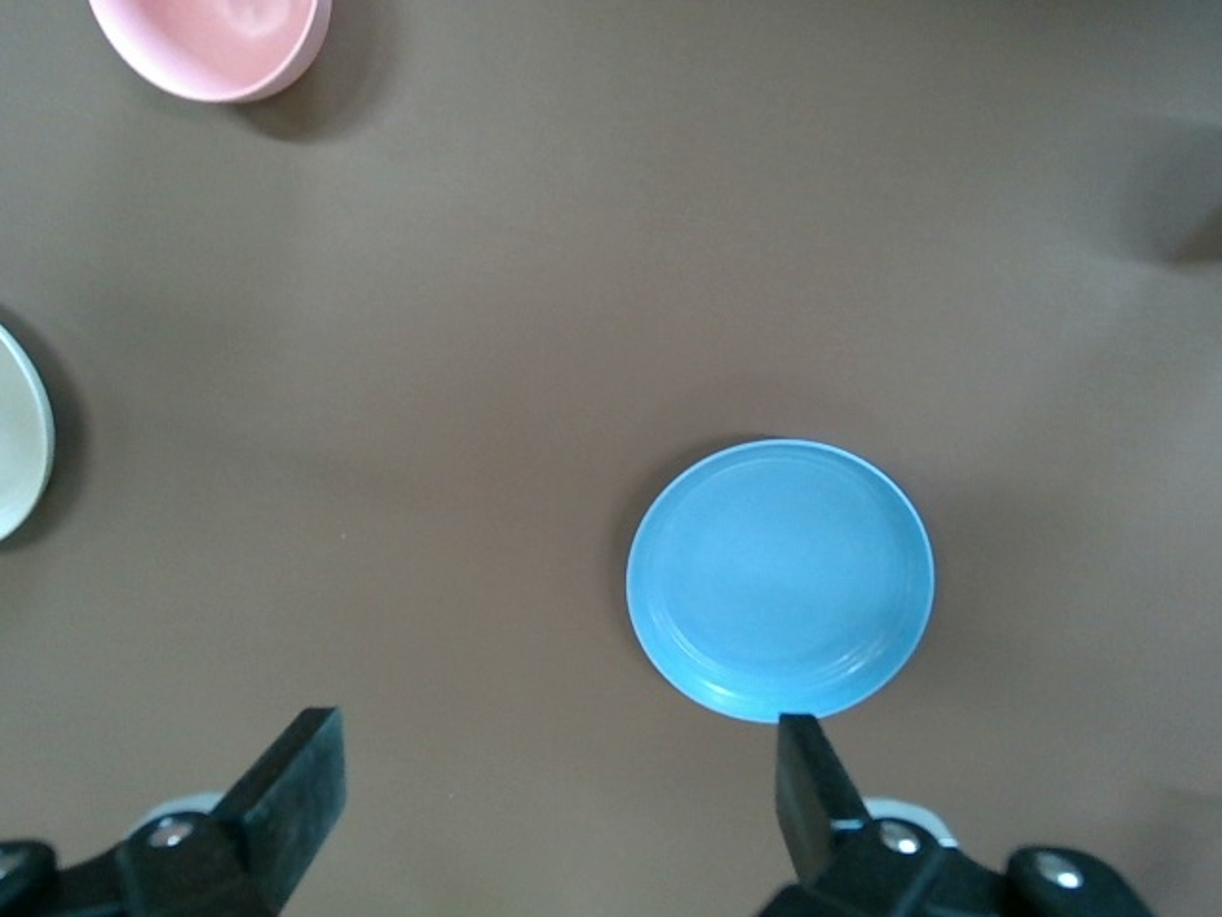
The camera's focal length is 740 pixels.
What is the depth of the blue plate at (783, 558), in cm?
48.4
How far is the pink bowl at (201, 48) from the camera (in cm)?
42.5
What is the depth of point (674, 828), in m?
0.558
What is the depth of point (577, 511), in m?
0.508
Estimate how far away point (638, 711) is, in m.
0.538
